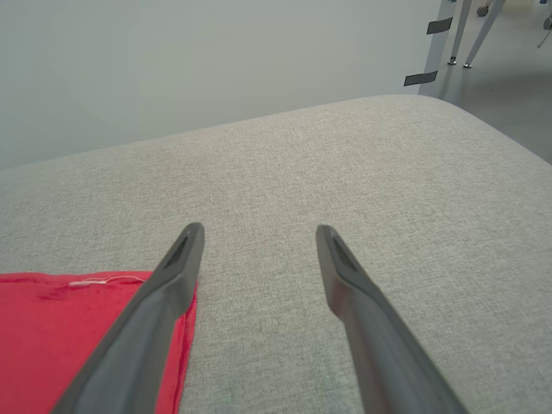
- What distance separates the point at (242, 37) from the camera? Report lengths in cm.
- 48.3 centimeters
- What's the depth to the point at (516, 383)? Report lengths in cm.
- 14.5 centimeters
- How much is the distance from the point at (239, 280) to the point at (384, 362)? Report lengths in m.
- 0.133 meters
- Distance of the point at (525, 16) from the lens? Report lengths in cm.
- 216.0 centimeters
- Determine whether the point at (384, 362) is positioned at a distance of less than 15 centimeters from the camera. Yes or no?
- yes
